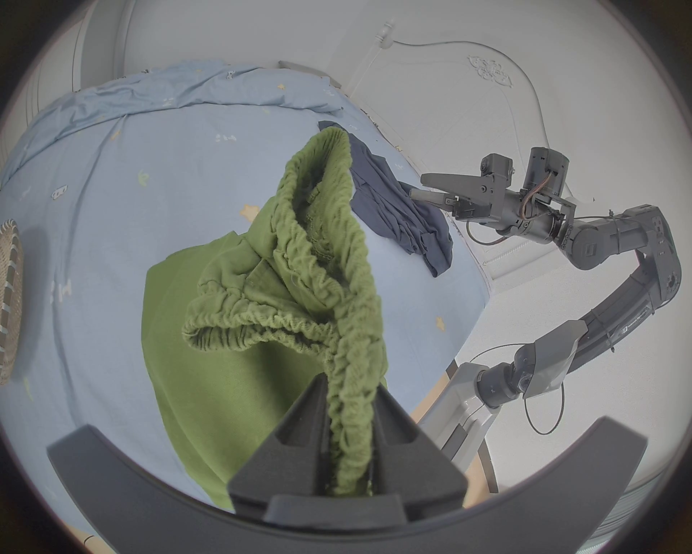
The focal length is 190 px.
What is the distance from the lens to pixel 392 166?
24.97 inches

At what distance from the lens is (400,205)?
1.586 feet

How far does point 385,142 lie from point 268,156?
0.618 metres

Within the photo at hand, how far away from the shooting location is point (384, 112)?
76.7cm

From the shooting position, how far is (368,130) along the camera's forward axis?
2.321ft

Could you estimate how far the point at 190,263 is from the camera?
18.4 centimetres

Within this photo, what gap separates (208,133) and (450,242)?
2.176 feet

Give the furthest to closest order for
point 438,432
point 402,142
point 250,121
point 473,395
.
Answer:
point 402,142, point 250,121, point 473,395, point 438,432

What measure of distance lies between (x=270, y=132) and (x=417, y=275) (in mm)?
525

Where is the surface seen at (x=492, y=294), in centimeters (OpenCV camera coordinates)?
(56.8, 6.8, 60.9)

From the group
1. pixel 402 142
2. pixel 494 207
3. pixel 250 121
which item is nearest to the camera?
pixel 494 207

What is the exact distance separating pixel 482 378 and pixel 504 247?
521mm

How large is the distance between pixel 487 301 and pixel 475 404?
414mm

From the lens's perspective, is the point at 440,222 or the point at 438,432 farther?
the point at 440,222

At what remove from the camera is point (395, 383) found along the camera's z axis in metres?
0.283

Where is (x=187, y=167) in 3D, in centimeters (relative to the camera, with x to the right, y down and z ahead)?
(-29.5, -20.5, 25.1)

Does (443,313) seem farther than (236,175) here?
Yes

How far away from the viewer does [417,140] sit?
706 mm

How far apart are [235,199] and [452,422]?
0.565 m

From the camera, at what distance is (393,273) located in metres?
0.387

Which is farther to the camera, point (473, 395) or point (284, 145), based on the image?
point (284, 145)

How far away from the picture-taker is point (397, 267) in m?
0.401

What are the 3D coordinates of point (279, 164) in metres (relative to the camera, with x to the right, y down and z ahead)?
(-0.145, -0.249, 0.362)
